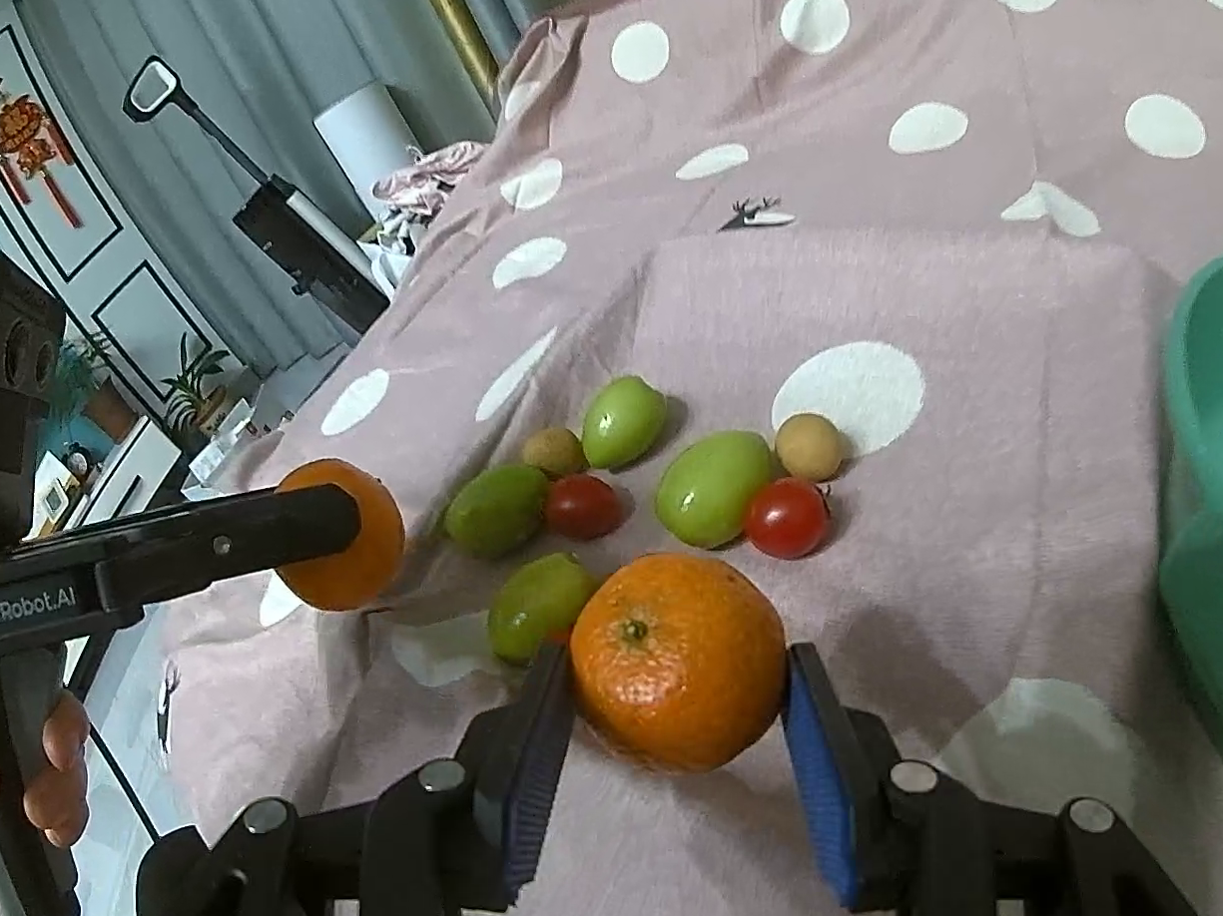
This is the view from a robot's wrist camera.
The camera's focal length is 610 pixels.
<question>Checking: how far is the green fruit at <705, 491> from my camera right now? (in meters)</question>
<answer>I'd say 0.217 meters.</answer>
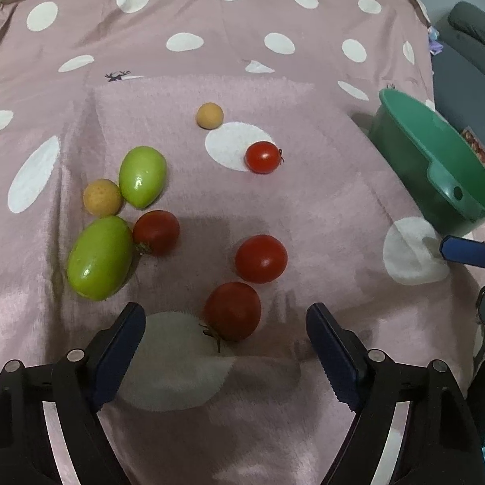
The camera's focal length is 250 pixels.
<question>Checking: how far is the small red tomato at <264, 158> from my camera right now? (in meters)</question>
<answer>I'd say 0.186 meters.</answer>
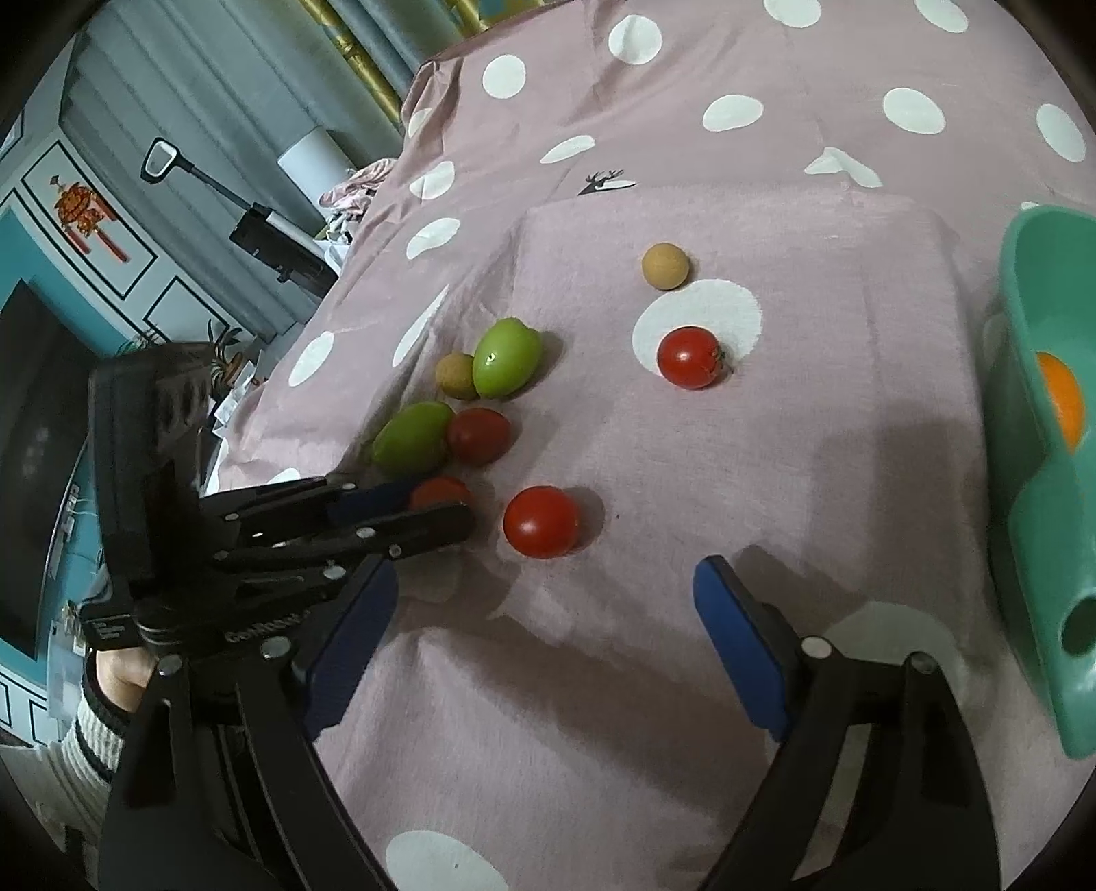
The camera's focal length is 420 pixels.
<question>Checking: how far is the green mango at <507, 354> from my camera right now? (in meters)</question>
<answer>I'd say 0.211 meters.</answer>
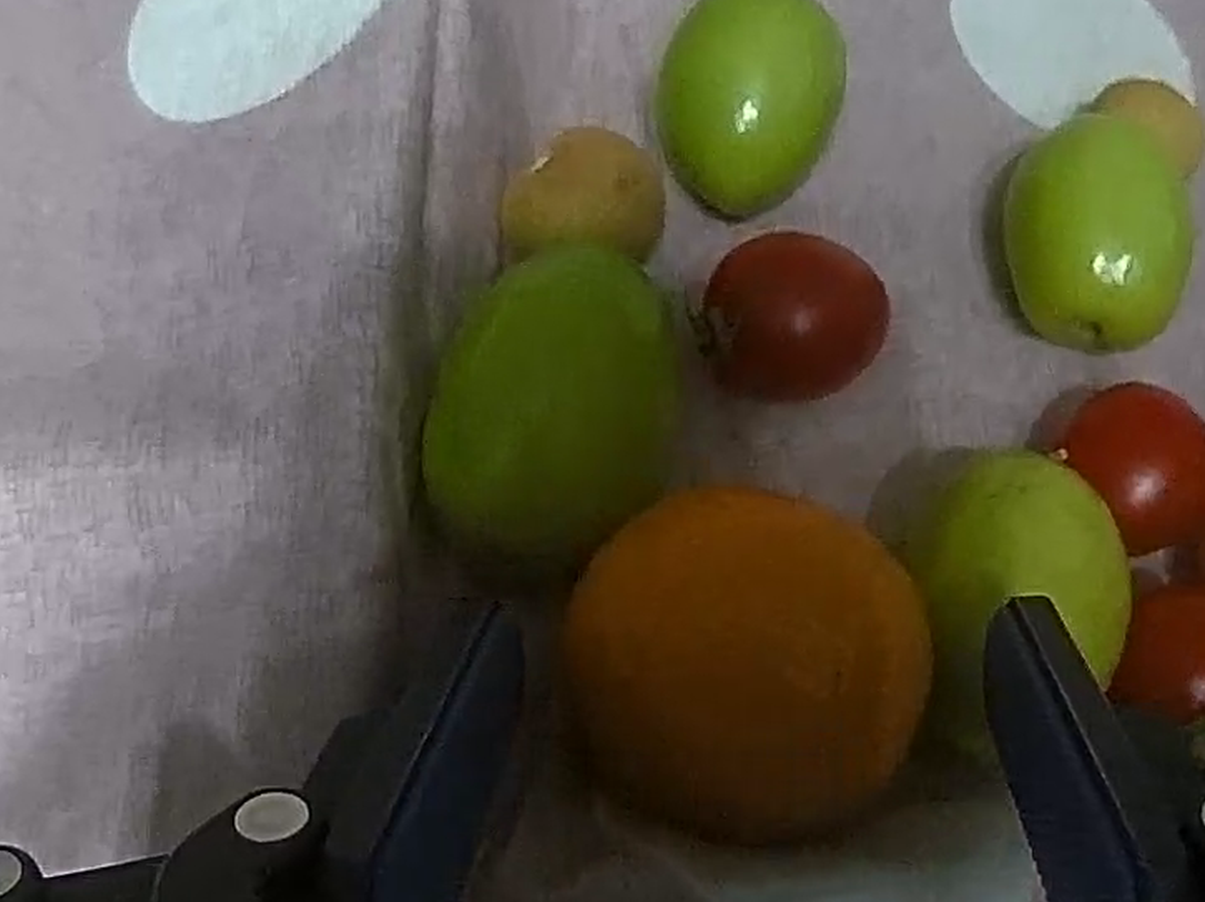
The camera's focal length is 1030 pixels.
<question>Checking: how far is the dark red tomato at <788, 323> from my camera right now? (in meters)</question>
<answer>I'd say 0.157 meters.</answer>
